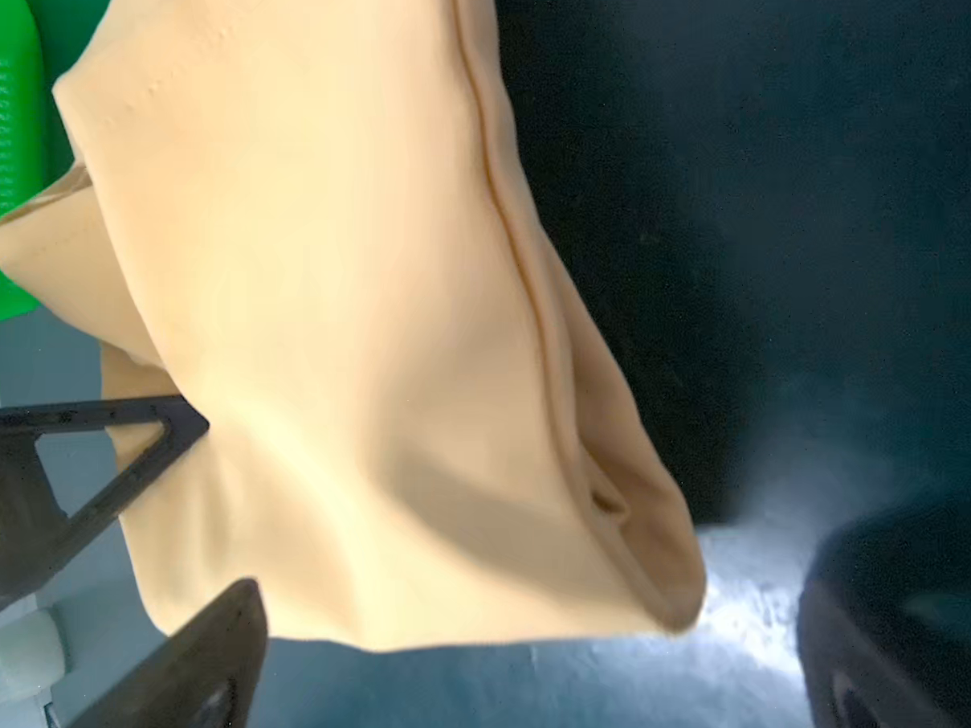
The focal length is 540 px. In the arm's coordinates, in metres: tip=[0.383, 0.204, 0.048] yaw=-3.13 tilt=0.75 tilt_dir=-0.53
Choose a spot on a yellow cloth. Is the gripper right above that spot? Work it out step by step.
Yellow cloth: pixel (286, 237)
Spot straight below the gripper: (539, 593)
Offset right in the picture ~ -0.080 m
Offset up in the picture ~ 0.061 m
Picture right, in the arm's axes = (cos(yaw), sin(yaw)) = (cos(-3.13), sin(-3.13)) = (-1.000, -0.012)
Picture up, in the arm's axes = (-sin(yaw), cos(yaw)) = (0.012, -1.000)
Move = offset right * picture right + offset up * picture up = -0.080 * (-1.000, -0.012) + 0.061 * (0.012, -1.000) = (0.081, -0.060) m
New position = tip + move = (0.383, 0.204) + (0.081, -0.060) = (0.464, 0.144) m
Length of the move = sqrt(0.081**2 + (-0.060)**2) = 0.101 m
Lined up (within 0.02 m)? 0.101 >= 0.02, so no
